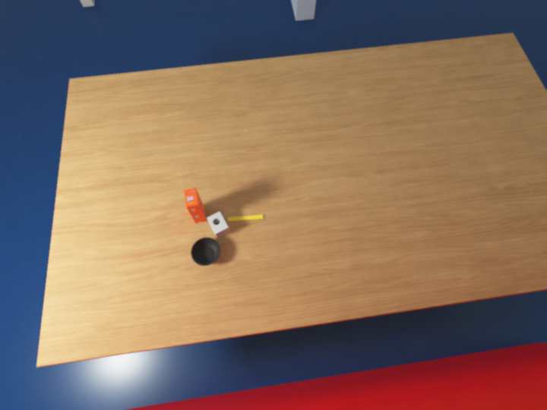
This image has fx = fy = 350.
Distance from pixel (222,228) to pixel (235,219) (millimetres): 67 mm
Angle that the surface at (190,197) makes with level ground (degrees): 0 degrees
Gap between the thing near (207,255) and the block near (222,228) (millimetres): 13 mm
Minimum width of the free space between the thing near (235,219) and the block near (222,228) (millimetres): 10 mm
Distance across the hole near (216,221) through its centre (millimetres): 22 mm
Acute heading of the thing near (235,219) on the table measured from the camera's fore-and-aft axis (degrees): 85 degrees
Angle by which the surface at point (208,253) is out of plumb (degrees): 90 degrees
